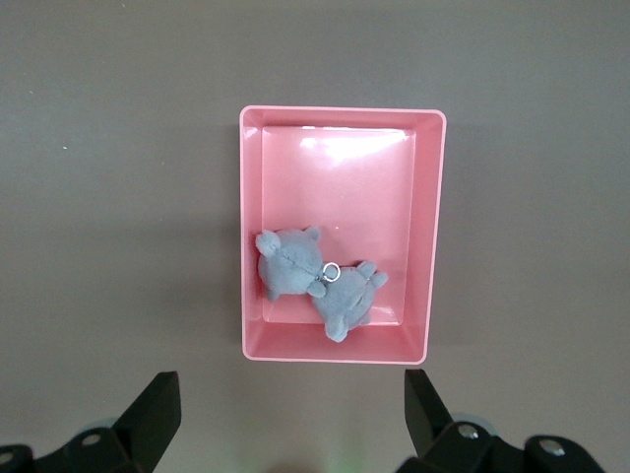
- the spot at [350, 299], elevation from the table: 0.06m.
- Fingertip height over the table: 0.41m.
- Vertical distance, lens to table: 0.56m.
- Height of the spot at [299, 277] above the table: 0.07m.
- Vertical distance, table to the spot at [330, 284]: 0.05m.
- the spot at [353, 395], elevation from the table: 0.00m.
